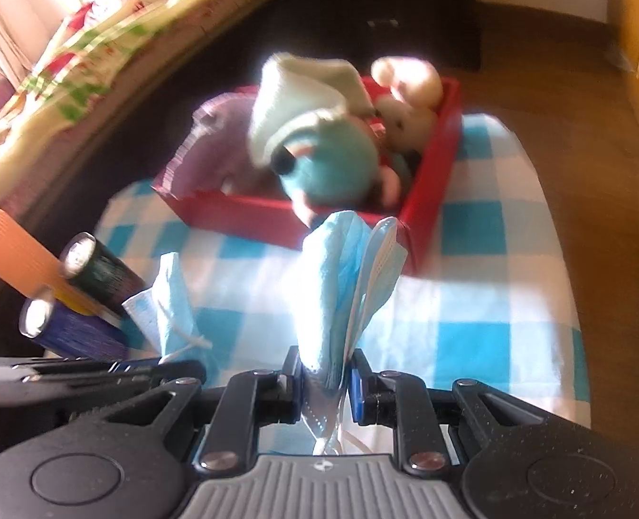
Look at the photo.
Q: How far is point [209, 24] from where the picture was taken?
A: 26.5 in
Q: How far is point [207, 56] from where the picture was taken?
A: 28.0 in
Q: How far is point [530, 243] from where the picture was taken?
A: 9.8 in
Q: How far is point [518, 267] from where the picture was taken?
A: 9.6 in
